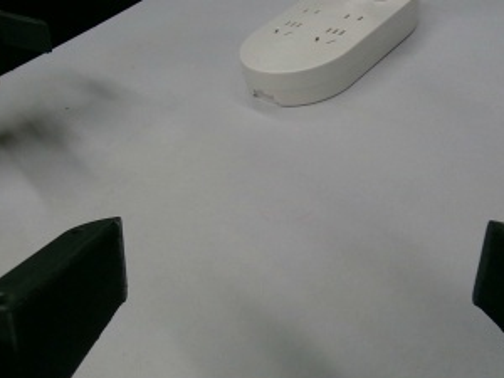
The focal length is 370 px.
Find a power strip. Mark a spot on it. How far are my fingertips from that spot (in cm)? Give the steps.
Where the fingertips would meet: at (290, 222), depth ≈ 11.2 cm
Power strip: at (313, 51), depth ≈ 26.9 cm
Forward = object depth - fingertip depth = 26.9 - 11.2 = 15.7 cm
Right of the fingertips ≈ 2.9 cm
Down from the fingertips ≈ -11.7 cm
Distance = sqrt(forward^2 + right^2 + down^2) = sqrt(15.7^2 + 2.9^2 + (-11.7)^2) = 19.8 cm
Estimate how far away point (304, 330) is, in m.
0.17
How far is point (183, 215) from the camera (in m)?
0.23
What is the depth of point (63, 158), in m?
0.31
